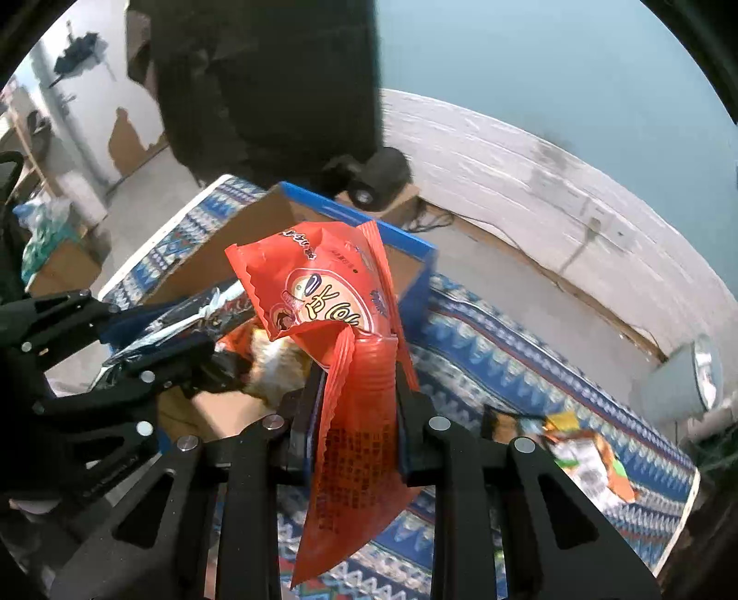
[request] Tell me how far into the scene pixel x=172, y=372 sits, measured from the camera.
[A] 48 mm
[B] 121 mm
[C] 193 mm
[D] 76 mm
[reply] [B] 121 mm
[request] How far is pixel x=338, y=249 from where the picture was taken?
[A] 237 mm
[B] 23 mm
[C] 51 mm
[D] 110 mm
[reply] [D] 110 mm
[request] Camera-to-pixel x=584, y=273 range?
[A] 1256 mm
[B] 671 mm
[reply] [B] 671 mm
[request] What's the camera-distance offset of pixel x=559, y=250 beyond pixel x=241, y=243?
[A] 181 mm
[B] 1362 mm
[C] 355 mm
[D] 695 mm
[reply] [C] 355 mm
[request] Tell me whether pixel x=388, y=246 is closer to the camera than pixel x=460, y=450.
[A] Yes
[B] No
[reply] [B] No
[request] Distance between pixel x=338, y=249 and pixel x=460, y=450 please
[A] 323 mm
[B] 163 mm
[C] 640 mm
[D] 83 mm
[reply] [D] 83 mm
